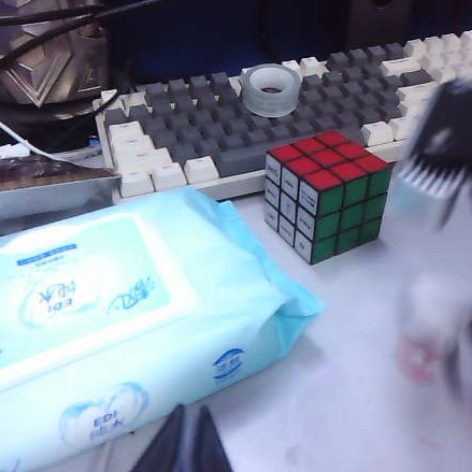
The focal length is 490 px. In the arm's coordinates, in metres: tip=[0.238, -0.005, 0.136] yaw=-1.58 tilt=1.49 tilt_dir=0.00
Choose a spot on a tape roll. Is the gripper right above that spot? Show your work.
Tape roll: pixel (273, 87)
Going straight down, the gripper lands: below the picture
Error right in the picture ≈ 0.031 m
Error up in the picture ≈ 0.344 m
Picture right, in the arm's axes = (cos(yaw), sin(yaw)) = (cos(-1.58), sin(-1.58)) = (-0.009, -1.000)
Picture up, in the arm's axes = (-sin(yaw), cos(yaw)) = (1.000, -0.009)
Move = error right × picture right + error up × picture up = 0.031 × (-0.009, -1.000) + 0.344 × (1.000, -0.009) = (0.344, -0.034) m
New position = tip + move = (0.238, -0.005) + (0.344, -0.034) = (0.582, -0.039) m
Distance to move = √(0.344² + (-0.034)²) = 0.346 m
Lined up (within 0.02 m)? 0.346 ≥ 0.02, so no
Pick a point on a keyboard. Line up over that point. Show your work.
Keyboard: pixel (241, 128)
Going straight down, the gripper lands: below the picture
Error right in the picture ≈ 0.003 m
Error up in the picture ≈ 0.295 m
Picture right, in the arm's axes = (cos(yaw), sin(yaw)) = (cos(-1.58), sin(-1.58)) = (-0.009, -1.000)
Picture up, in the arm's axes = (-sin(yaw), cos(yaw)) = (1.000, -0.009)
Move = error right × picture right + error up × picture up = 0.003 × (-0.009, -1.000) + 0.295 × (1.000, -0.009) = (0.295, -0.006) m
New position = tip + move = (0.238, -0.005) + (0.295, -0.006) = (0.533, -0.011) m
Distance to move = √(0.295² + (-0.006)²) = 0.295 m
Lined up before the move (within 0.02 m)? 0.295 ≥ 0.02, so no
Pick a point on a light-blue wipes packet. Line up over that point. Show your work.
Light-blue wipes packet: pixel (69, 320)
Going straight down, the gripper lands: below the picture
Error right in the picture ≈ -0.068 m
Error up in the picture ≈ 0.089 m
Picture right, in the arm's axes = (cos(yaw), sin(yaw)) = (cos(-1.58), sin(-1.58)) = (-0.009, -1.000)
Picture up, in the arm's axes = (-sin(yaw), cos(yaw)) = (1.000, -0.009)
Move = error right × picture right + error up × picture up = -0.068 × (-0.009, -1.000) + 0.089 × (1.000, -0.009) = (0.090, 0.067) m
New position = tip + move = (0.238, -0.005) + (0.090, 0.067) = (0.328, 0.062) m
Distance to move = √(0.090² + 0.067²) = 0.112 m
Lined up before the move (within 0.02 m)? 0.112 ≥ 0.02, so no
